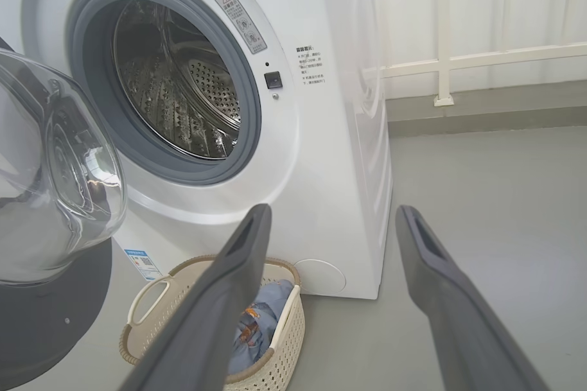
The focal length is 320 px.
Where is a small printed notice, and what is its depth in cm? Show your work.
Location: (308, 56)
Edge pixels: (307, 45), (314, 84)
Size in pixels = sqrt((314 - 307)**2 + (84 - 45)**2) = 40 px
True size ~ 4.5 cm
Distance = focal length * true size / size in pixels = 320 * 4.5 / 40 = 36.0 cm
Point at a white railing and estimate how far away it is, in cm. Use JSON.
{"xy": [579, 48], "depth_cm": 96.7}
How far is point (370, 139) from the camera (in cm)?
54.6
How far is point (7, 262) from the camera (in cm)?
29.3
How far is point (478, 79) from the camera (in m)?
1.176
